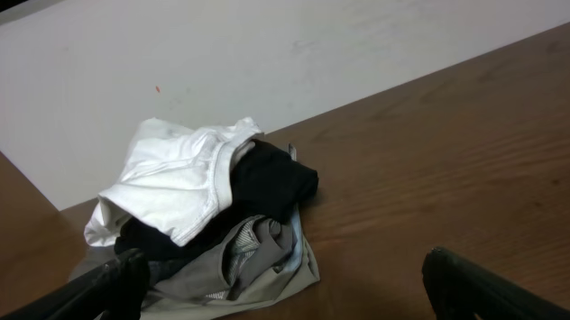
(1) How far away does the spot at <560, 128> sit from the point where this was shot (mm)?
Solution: About 343 millimetres
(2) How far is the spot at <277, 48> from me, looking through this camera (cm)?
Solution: About 54.9 centimetres
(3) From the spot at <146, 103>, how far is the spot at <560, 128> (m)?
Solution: About 0.647 metres
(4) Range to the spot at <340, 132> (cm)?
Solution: About 52.3 centimetres
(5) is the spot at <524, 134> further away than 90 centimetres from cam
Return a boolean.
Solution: False
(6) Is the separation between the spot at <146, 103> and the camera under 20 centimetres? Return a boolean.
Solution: False
